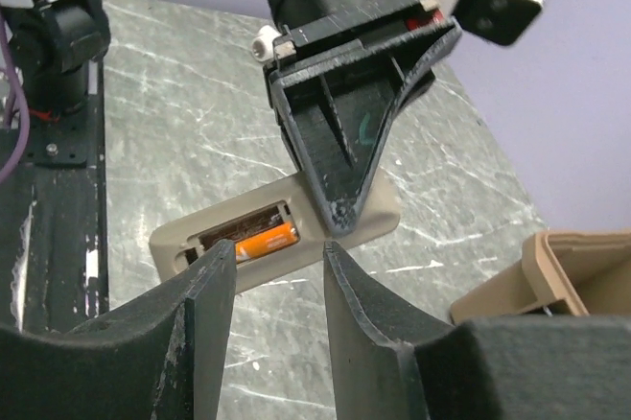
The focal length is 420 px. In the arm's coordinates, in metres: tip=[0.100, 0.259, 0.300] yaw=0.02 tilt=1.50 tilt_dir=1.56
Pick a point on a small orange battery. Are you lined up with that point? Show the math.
Small orange battery: pixel (275, 238)
Where the gripper would land if lowered vertically: (173, 396)
Offset right in the image ~ 0.016 m
Offset up in the image ~ 0.035 m
Image right, in the arm's axes = (cos(yaw), sin(yaw)) = (cos(0.02), sin(0.02)) = (1.000, 0.020)
Image up, in the arm's axes = (-sin(yaw), cos(yaw)) = (-0.020, 1.000)
Move = offset right * image right + offset up * image up = 0.016 * (1.000, 0.020) + 0.035 * (-0.020, 1.000) = (0.015, 0.035) m
New position = tip + move = (0.100, 0.259) + (0.015, 0.035) = (0.115, 0.294) m
Length of the move = sqrt(0.015**2 + 0.035**2) = 0.038 m
Lined up (within 0.02 m)? 0.038 >= 0.02, so no
